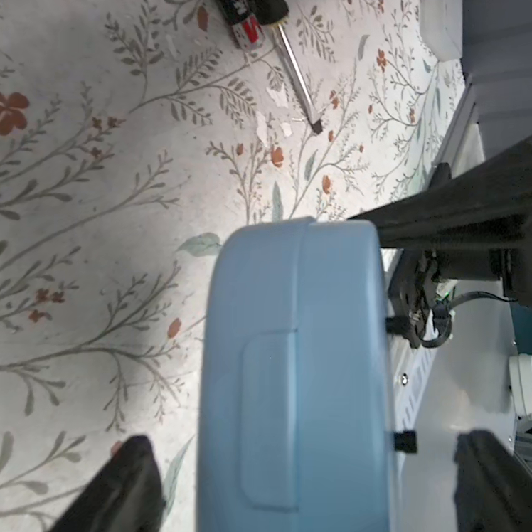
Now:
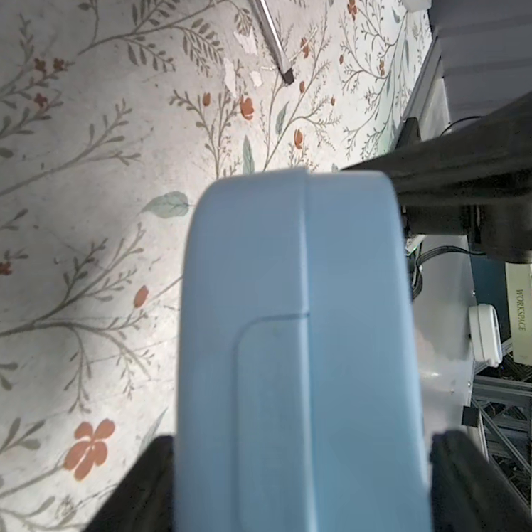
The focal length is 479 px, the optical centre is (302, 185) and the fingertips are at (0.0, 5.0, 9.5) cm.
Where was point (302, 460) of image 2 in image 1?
[287, 439]
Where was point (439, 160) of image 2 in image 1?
[426, 210]
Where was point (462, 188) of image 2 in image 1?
[458, 234]
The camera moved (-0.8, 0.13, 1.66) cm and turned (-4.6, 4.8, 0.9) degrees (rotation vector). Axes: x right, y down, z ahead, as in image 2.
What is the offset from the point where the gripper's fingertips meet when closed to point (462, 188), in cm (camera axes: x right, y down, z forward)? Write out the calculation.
Match in image 1: (458, 234)
Lens distortion: small
Without the rotation = (458, 234) rotated by (4.6, -4.8, -0.9) degrees = (414, 193)
Parallax in x = 414 - 462 = -48 px
Pixels from centre = 414 - 302 = 112 px
Depth = (focal length · move right - pixels from centre · move ahead) / parallax = (479 · (-0.8) - 112 · 1.66) / (-48) = (-383.2 - 185.92) / (-48) = -569.12 / (-48) = 11.9 cm
Right of the camera = (x - centre x) · depth / focal length = (462 - 302) · 11.9 / 479 = 4.0 cm
Down from the camera = (y - centre y) · depth / focal length = (188 - 185) · 11.9 / 479 = 0.1 cm
Offset = (right, down, depth) - fingertips = (4.0, 0.1, 11.9) - (0.0, 5.0, 9.5) = (4.0, -4.9, 2.4) cm
Would the fingertips close on that exact spot? no
